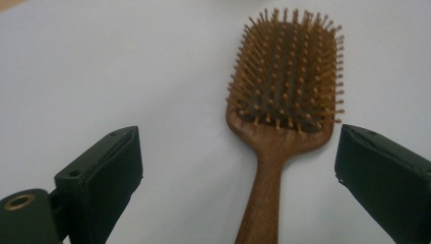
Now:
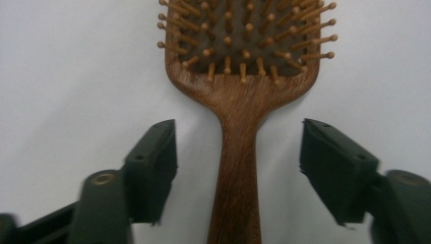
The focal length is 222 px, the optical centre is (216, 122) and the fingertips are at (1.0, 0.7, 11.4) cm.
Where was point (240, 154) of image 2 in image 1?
[269, 179]
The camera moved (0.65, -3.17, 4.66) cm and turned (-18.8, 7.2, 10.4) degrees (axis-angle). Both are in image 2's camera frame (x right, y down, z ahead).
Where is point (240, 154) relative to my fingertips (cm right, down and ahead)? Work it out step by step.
In image 1: (269, 179)
Lens distortion: small
Corrected for the turn = (269, 179) rotated by (18.8, -7.2, -10.4) degrees = (242, 97)
Shift in y = 97 − 154 = -57 px
Pixels from centre = 97 − 122 = -25 px
Depth = (focal length × move down − pixels from centre × move ahead) ÷ shift = (222 × (-3.17) − (-25) × 4.66) ÷ (-57) = (-703.74 − (-116.5)) ÷ (-57) = -587.24 ÷ (-57) = 10.3 cm
Right of the camera = (x − centre x) × depth ÷ focal length = (240 − 216) × 10.3 ÷ 222 = 1.1 cm
Down from the camera = (y − centre y) × depth ÷ focal length = (154 − 122) × 10.3 ÷ 222 = 1.5 cm
Offset = (right, down, depth) − fingertips = (1.1, 1.5, 10.3) − (1.0, 0.7, 11.4) = (0.1, 0.8, -1.1) cm
Between the fingers? yes
